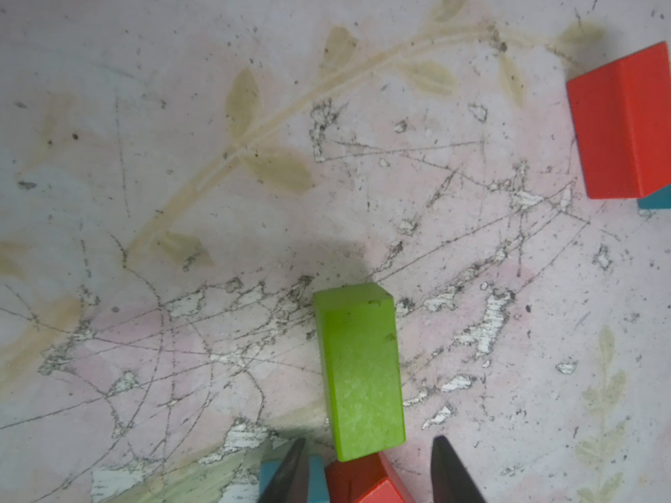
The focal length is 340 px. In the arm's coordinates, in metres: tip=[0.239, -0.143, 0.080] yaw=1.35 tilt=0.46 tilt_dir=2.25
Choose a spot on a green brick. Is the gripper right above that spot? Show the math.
Green brick: at (360, 371)
Spot straight below the gripper: (342, 392)
Error right in the image ≈ 0.008 m
Error up in the image ≈ 0.007 m
Image right, in the arm's axes = (cos(yaw), sin(yaw)) = (cos(1.35), sin(1.35)) = (0.219, 0.976)
Image up, in the arm's axes = (-sin(yaw), cos(yaw)) = (-0.976, 0.219)
Move = error right × image right + error up × image up = 0.008 × (0.219, 0.976) + 0.007 × (-0.976, 0.219) = (-0.005, 0.009) m
New position = tip + move = (0.239, -0.143) + (-0.005, 0.009) = (0.234, -0.134) m
Length of the move = √((-0.005)² + 0.009²) = 0.010 m
Lined up (within 0.02 m)? 0.010 < 0.02, so yes
